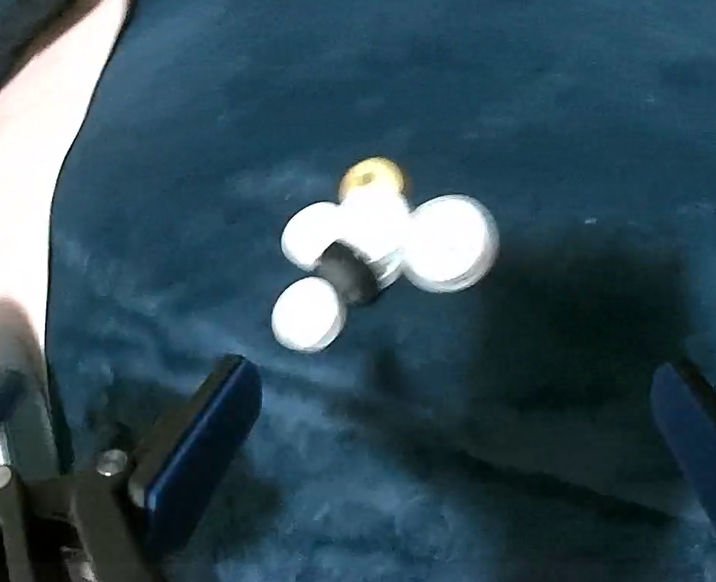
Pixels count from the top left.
Any idea how far the spot at pixel [125, 74] is from the spot @ [611, 54]?

About 0.372 m, straight-line.

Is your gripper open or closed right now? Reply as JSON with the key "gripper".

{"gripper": "open"}

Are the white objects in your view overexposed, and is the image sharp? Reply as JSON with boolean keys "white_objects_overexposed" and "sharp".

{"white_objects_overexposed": true, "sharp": false}

Are the camera and the spot @ [372, 174] more than 0.3 m apart? True or false?

false

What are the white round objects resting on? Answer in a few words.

A dark blue cloth

The spot @ [611, 54] vs the spot at pixel [665, 462]: is the first one farther from the camera? True or false?

true

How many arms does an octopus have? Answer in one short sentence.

An octopus has eight arms.

